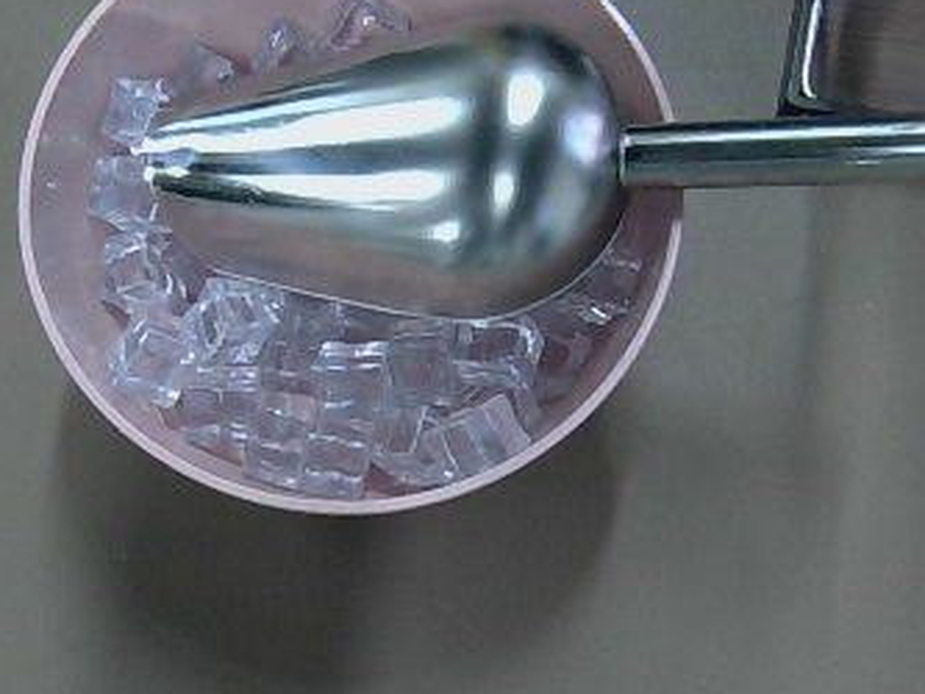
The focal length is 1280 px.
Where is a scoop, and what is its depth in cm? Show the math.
Location: (454, 173)
Edges: (530, 27), (588, 261)
Span in pixels = √((588 − 530)² + (261 − 27)²) = 241 px
Real span ≈ 6.9 cm
Depth = focal length × real span / span in pixels = 1280 × 6.9 / 241 = 36.6 cm
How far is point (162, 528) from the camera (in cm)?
46.1
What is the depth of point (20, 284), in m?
0.480
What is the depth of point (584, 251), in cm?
37.4
